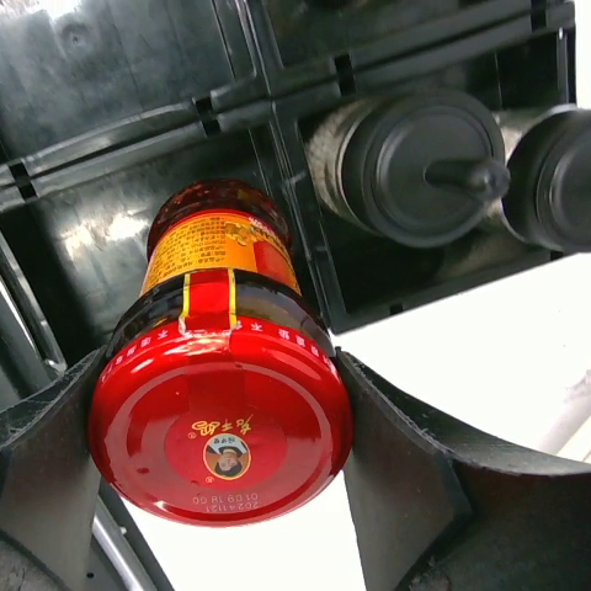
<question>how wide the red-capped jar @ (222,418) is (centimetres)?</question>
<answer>6.0 cm</answer>
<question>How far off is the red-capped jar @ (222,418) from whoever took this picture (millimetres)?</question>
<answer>113 mm</answer>
